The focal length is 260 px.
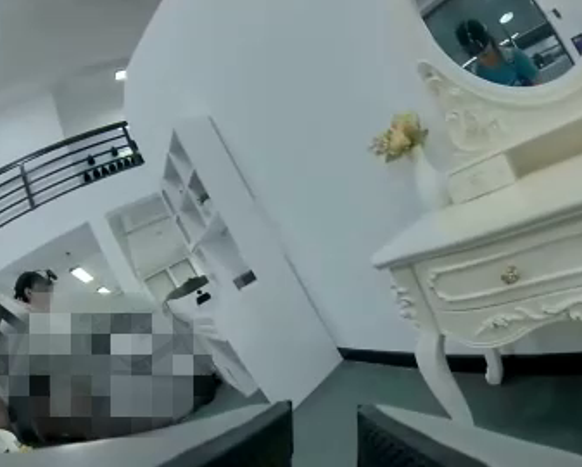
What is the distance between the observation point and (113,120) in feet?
12.460

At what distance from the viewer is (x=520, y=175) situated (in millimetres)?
503

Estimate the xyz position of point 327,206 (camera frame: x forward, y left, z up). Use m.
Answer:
(1.214, -0.166, 0.126)

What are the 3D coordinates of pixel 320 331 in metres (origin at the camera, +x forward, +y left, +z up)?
(1.615, -0.187, -0.635)

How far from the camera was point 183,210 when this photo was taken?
205.2 cm

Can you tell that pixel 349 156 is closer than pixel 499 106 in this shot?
No

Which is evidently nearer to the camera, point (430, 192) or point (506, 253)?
point (506, 253)

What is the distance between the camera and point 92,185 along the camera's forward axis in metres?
2.932

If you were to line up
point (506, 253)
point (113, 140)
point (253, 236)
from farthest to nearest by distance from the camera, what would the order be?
point (113, 140), point (253, 236), point (506, 253)

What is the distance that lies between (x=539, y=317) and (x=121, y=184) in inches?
152.67

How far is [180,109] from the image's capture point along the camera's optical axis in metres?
1.939

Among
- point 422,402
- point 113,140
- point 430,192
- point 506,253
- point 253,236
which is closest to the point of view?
point 506,253

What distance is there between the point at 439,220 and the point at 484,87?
1.298 feet

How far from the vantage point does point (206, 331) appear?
1616 millimetres

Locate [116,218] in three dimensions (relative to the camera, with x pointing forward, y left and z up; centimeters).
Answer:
(325.4, 232.6, 26.0)

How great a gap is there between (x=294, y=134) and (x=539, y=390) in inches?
57.88

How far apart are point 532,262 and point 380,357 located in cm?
122.2

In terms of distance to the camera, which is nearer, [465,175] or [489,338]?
[489,338]

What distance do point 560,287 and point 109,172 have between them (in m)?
4.235

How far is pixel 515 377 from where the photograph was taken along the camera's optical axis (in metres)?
0.719

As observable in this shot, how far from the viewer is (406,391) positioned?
1042 millimetres

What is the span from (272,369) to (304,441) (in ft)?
1.499

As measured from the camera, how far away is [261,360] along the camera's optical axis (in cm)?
138.9
